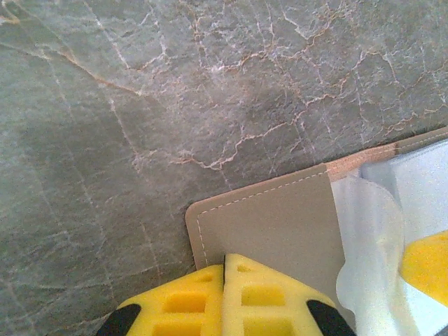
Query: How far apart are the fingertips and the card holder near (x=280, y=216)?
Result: Around 28 mm to the card holder near (x=280, y=216).
